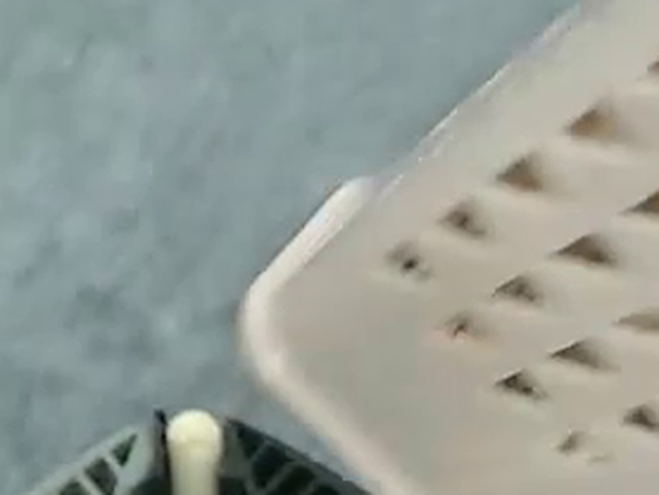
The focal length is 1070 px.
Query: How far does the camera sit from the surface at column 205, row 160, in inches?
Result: 9.9in
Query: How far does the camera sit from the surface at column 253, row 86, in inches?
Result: 10.7in
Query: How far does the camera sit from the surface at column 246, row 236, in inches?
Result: 9.7in
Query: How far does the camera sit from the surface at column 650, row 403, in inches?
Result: 7.6in
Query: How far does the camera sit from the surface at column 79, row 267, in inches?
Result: 8.6in
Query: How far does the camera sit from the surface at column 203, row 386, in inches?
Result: 8.7in
